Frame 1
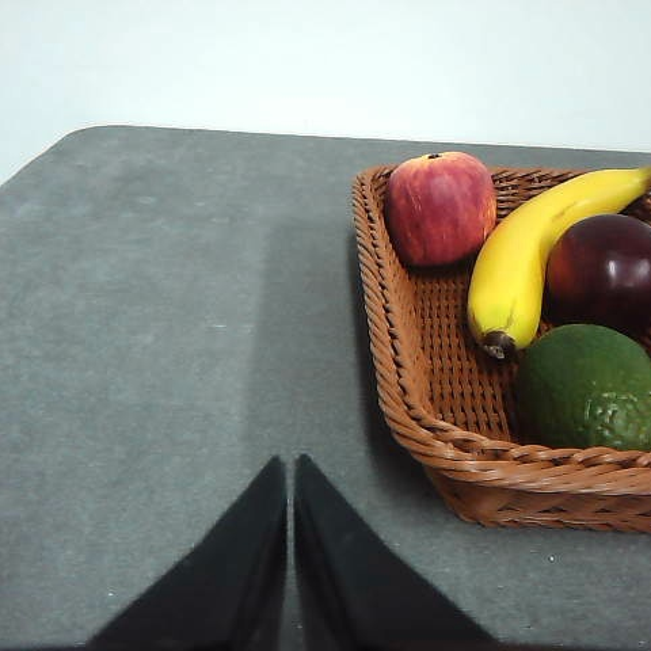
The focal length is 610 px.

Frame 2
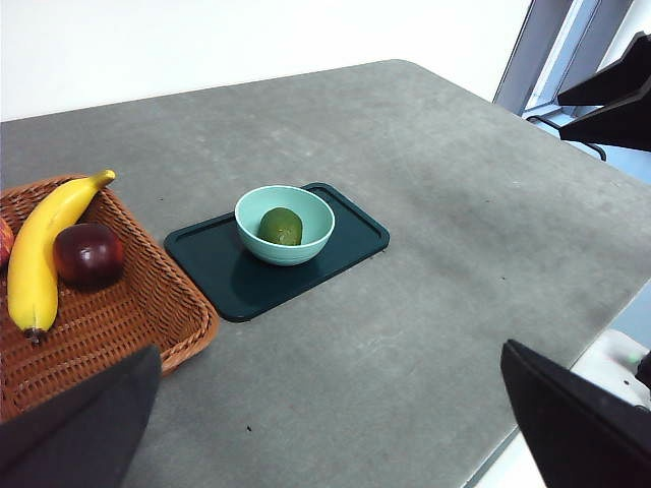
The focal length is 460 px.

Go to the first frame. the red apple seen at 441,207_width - 0.07 m
